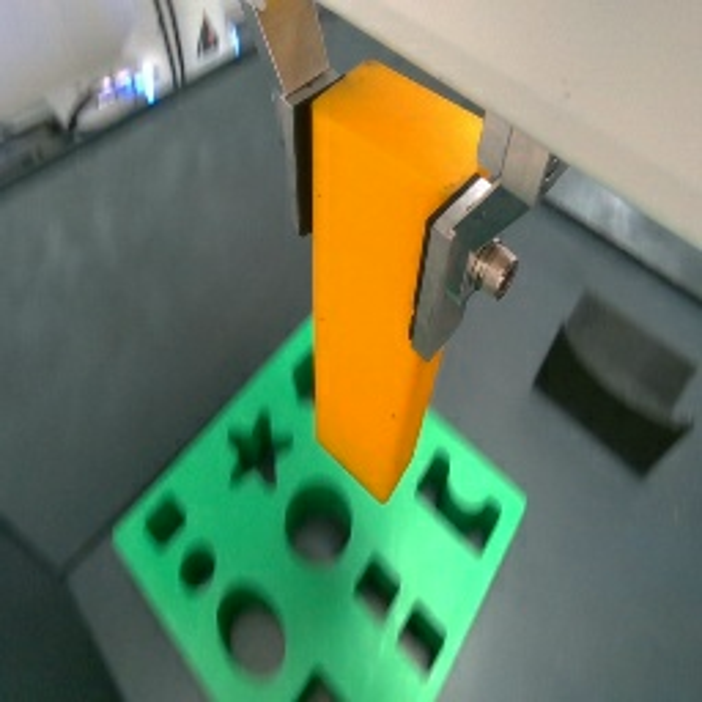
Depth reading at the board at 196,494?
About 13.2 in

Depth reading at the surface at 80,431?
About 14.1 in

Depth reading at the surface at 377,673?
About 11.1 in

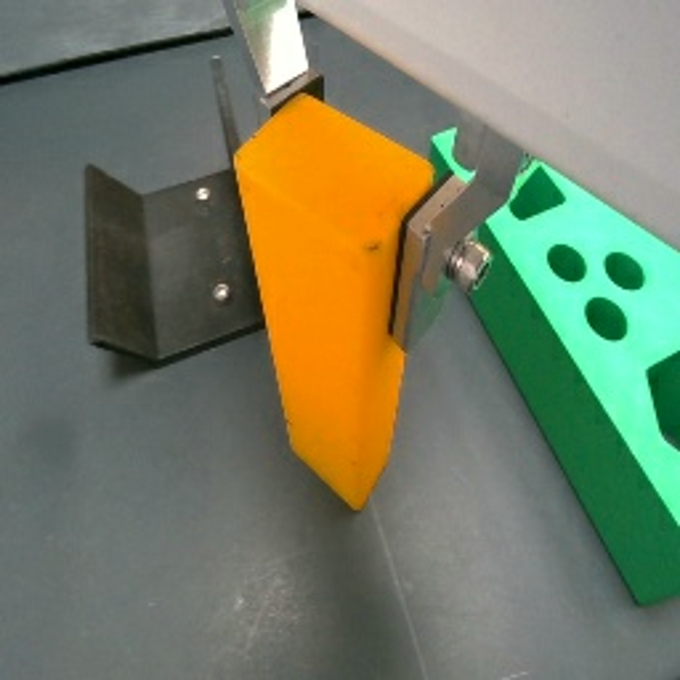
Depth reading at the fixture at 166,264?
About 11.4 in

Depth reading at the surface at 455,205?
About 4.4 in

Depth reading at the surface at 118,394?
About 10.0 in

